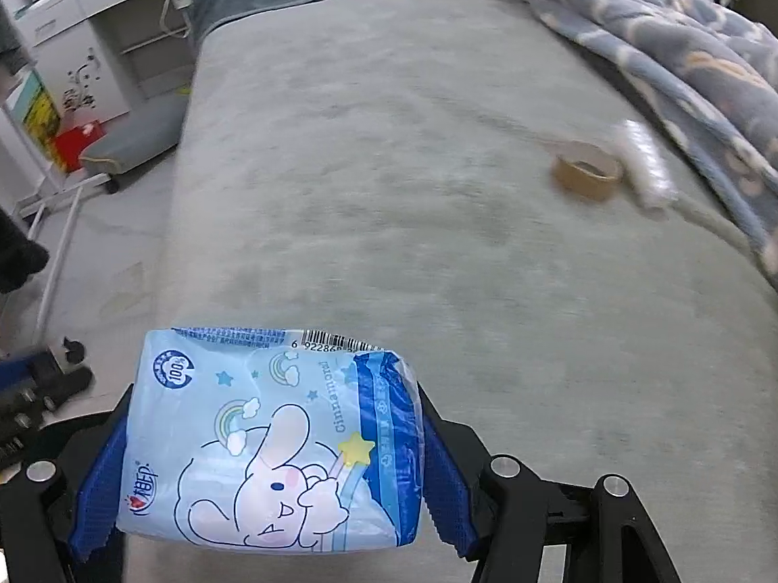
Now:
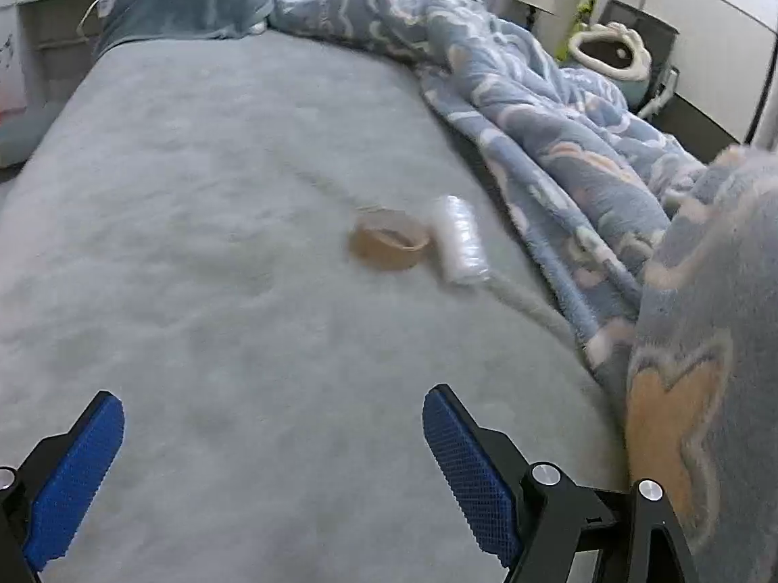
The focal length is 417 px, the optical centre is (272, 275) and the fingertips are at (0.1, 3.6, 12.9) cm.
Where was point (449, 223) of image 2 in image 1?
[634, 148]
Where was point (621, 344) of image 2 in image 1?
out of view
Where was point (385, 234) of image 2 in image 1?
[582, 166]
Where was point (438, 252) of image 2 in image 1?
[630, 178]
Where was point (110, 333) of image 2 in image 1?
[369, 310]
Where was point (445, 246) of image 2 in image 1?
[635, 171]
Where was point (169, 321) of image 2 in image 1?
[426, 286]
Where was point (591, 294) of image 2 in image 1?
[757, 204]
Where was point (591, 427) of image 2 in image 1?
out of view
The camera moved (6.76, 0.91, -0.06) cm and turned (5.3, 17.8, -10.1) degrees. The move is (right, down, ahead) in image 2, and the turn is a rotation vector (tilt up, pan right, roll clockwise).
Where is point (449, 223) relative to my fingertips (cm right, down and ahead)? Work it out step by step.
Same point in image 1: (634, 148)
Lens distortion: too large to triangulate
Depth by eye ~ 27.7 cm
Right of the camera ~ 12.7 cm
Down from the camera ~ -3.7 cm
From the fingertips = (right, down, depth) - fingertips = (12.7, -3.7, 27.7) - (0.1, 3.6, 12.9) = (12.6, -7.3, 14.8) cm
Between the fingers? no
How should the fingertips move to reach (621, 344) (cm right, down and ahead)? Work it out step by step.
Same point in image 1: out of view, so can't triangulate
Depth by eye ~ 20.5 cm
Right of the camera ~ 23.7 cm
Down from the camera ~ 4.7 cm
From the fingertips = (right, down, depth) - fingertips = (23.7, 4.7, 20.5) - (0.1, 3.6, 12.9) = (23.6, 1.1, 7.6) cm
Between the fingers? no
